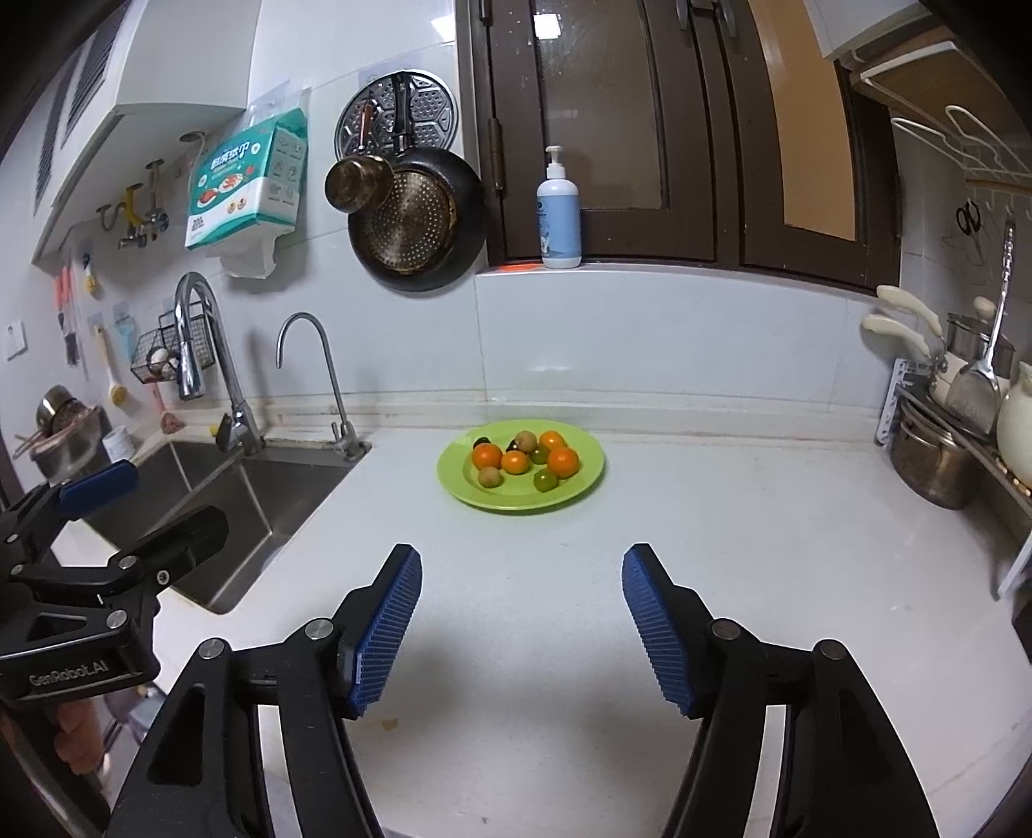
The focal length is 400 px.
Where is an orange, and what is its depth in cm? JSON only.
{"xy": [564, 461], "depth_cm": 48.1}
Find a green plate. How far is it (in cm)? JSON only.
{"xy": [517, 496], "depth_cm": 46.6}
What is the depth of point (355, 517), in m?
0.46
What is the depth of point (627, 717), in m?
0.23
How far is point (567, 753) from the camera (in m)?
0.21
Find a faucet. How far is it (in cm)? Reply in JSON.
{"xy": [238, 428], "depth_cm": 63.0}
